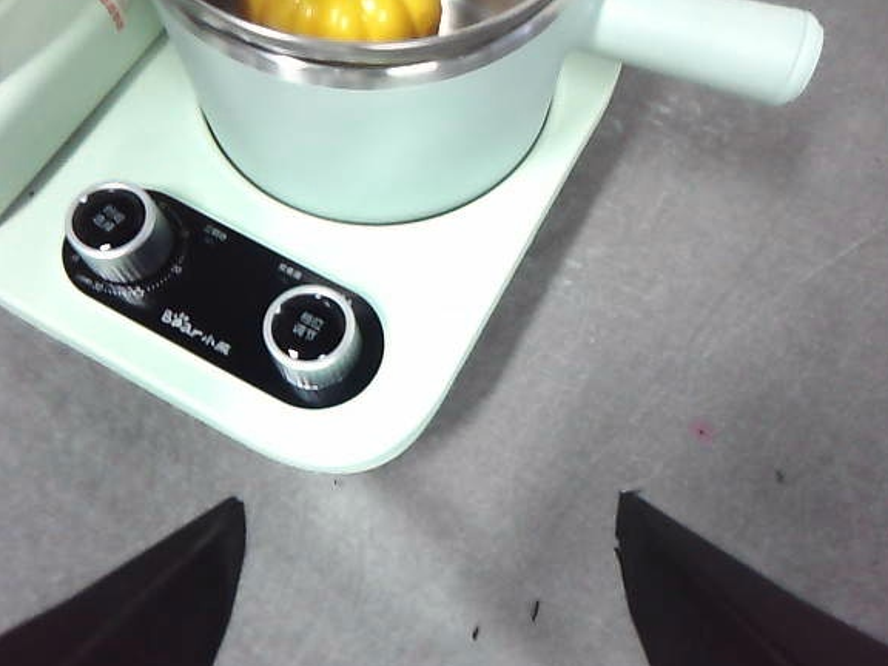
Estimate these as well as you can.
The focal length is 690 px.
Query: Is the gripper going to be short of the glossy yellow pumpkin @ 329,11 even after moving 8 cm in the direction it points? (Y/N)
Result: Y.
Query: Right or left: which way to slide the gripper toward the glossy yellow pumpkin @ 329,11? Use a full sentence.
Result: The lateral correction needed for the glossy yellow pumpkin @ 329,11 is to the left.
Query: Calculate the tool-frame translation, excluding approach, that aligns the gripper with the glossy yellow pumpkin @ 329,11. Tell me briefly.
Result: You'd move 3.6 cm to the left and 9.6 cm up.
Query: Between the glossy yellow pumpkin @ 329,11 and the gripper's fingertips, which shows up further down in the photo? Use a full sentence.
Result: In the photo, the gripper's fingertips appear further down.
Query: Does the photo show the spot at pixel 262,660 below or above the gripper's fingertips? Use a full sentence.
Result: In the photo, the spot at pixel 262,660 is below the gripper's fingertips.
